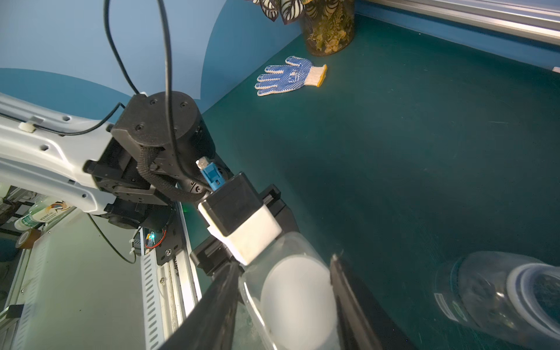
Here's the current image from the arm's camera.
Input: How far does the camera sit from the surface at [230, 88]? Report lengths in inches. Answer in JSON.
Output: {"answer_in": 27.5}
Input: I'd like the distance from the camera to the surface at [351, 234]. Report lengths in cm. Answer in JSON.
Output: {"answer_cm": 33.2}
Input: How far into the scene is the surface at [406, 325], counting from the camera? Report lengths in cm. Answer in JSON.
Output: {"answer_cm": 25.7}
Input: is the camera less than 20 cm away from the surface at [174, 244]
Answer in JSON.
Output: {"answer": false}
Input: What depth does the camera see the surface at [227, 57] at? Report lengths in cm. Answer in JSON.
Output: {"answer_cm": 63.7}
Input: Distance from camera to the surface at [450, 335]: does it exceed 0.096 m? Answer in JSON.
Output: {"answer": true}
